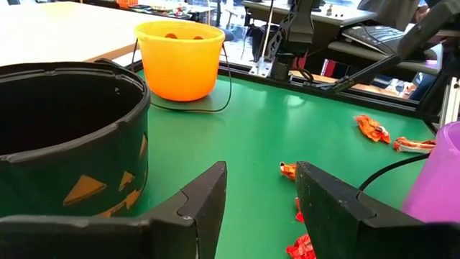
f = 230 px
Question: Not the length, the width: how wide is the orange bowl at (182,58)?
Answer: 14.9 cm.

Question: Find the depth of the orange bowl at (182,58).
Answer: 41.6 cm.

